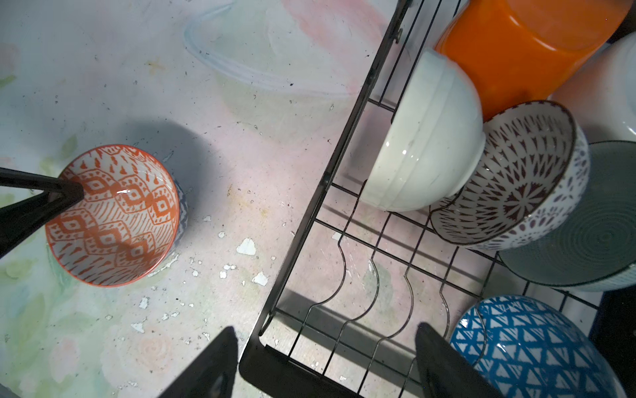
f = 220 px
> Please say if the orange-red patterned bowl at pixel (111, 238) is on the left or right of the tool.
Going by the photo, left.
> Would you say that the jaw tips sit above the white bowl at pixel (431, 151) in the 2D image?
No.
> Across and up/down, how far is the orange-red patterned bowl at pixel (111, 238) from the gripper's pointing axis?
Shift 21.3 cm to the left and 3.9 cm down.
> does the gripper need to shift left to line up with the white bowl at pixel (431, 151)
no
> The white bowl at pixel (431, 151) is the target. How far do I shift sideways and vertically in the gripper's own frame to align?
Aligning the claw with the white bowl at pixel (431, 151) in the tool frame takes 6.8 cm to the right and 5.4 cm up.
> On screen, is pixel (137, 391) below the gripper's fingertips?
Yes.
